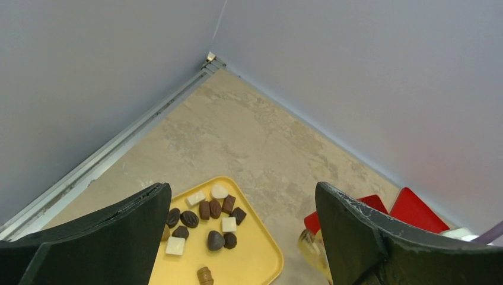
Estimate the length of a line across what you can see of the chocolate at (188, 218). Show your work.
Physical size ≈ 3.5 cm
Edges: (181, 214), (198, 223)
Apparent size = √((198 − 181)² + (223 − 214)²) = 19 px
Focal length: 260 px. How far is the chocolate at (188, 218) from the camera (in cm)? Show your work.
Depth = focal length × physical size ÷ apparent size = 260 × 3.5 ÷ 19 = 47.9 cm
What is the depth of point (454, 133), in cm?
64.2
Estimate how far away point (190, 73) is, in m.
0.728
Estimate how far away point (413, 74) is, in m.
0.595
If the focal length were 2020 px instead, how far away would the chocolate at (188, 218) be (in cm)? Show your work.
Depth = focal length × physical size ÷ apparent size = 2020 × 3.5 ÷ 19 = 372.1 cm
